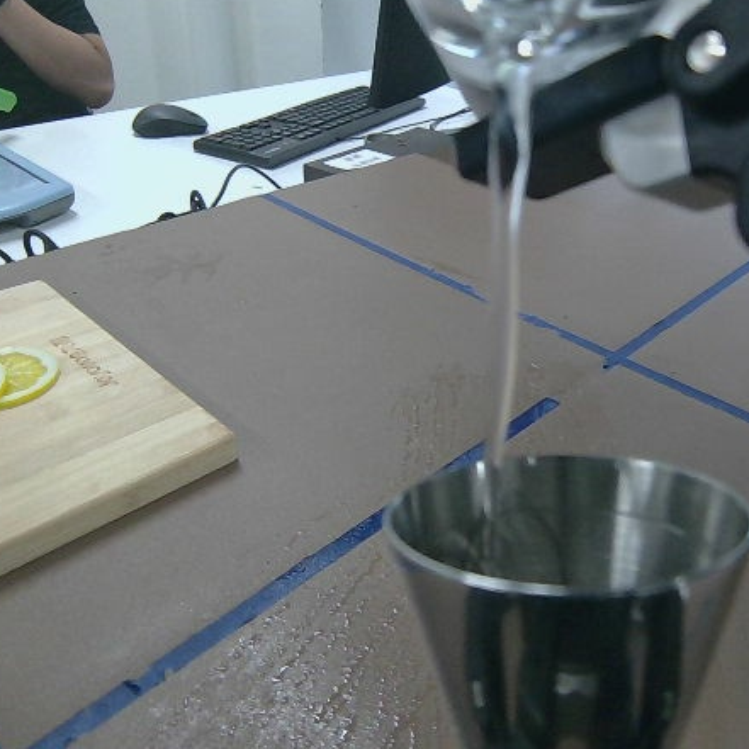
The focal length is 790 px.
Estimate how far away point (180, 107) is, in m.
1.235
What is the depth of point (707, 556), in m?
0.181
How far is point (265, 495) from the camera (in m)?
0.398
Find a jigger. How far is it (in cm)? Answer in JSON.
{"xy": [605, 622], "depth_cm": 15.0}
